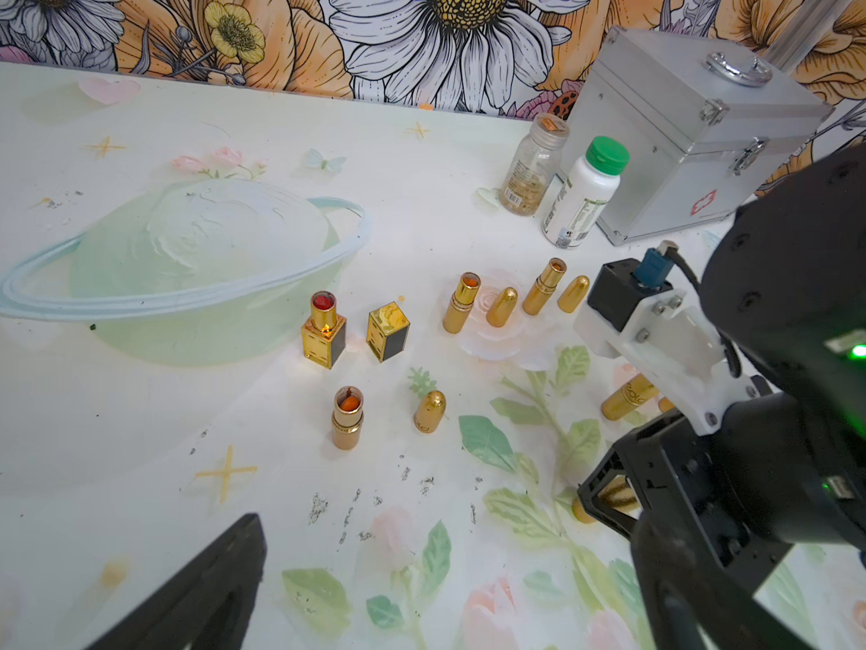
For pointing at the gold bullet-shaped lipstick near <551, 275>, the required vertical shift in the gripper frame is down.
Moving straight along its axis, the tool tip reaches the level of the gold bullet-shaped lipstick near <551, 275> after 252 mm.
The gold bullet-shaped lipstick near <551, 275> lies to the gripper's right.
